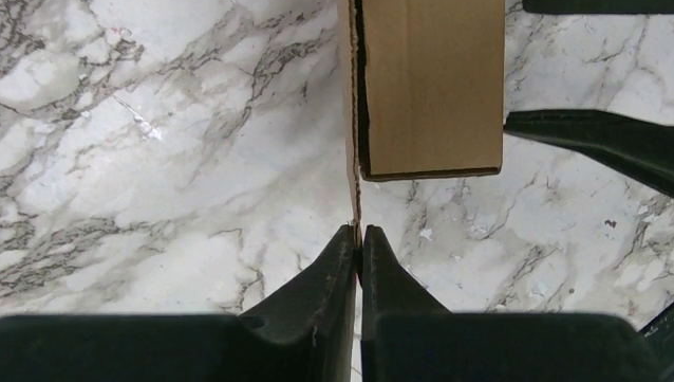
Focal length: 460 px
Question: how far apart the box at 428,44 and the spot at 227,244
I need it in centimetres.
Answer: roughly 16 cm

Question: What's the distance to the box at 428,44 from the camera position, in centimetres?
Answer: Depth: 15 cm.

Question: Distance from camera to the spot at 541,167: does it exceed 20 cm?
Answer: yes

Question: In this photo, does the spot at 125,41 lie less than 10 cm from the point the shot was taken from?
Answer: no

Question: Please give distance of the spot at 125,41 from the spot at 541,167. I need it in centimetres.
Answer: About 24 cm.

Question: distance from camera to the spot at 523,86, in centimetres?
Answer: Roughly 26 cm from the viewpoint.

Question: What's the depth to the spot at 330,360, in centimetres?
Answer: 7 cm.

